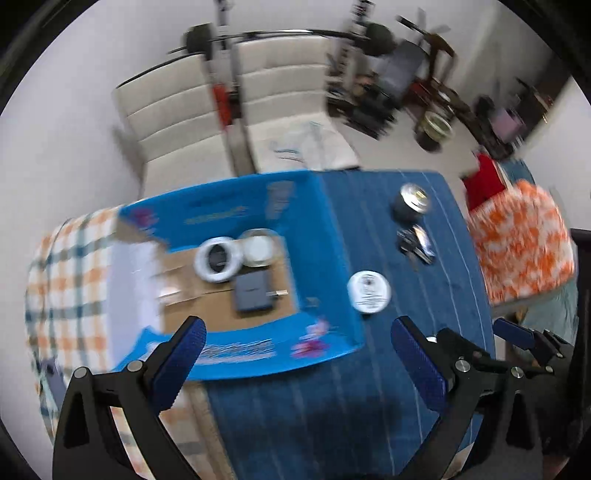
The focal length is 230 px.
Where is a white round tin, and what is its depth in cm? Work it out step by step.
Location: (368, 292)
Edge pixels: (365, 270), (374, 313)
Size in the image = √((374 − 365)² + (313 − 270)²) = 44 px
Physical size ≈ 6.9 cm
Depth = focal length × physical size ÷ size in the image = 230 × 6.9 ÷ 44 = 36.1 cm
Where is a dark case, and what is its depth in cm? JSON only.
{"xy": [253, 294], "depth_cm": 32.5}
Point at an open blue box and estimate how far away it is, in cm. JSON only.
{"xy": [332, 259], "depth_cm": 26.6}
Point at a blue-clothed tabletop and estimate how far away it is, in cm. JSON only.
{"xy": [369, 406], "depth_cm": 30.3}
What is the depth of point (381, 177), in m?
0.455
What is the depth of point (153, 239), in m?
0.332
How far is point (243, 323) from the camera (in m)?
0.343
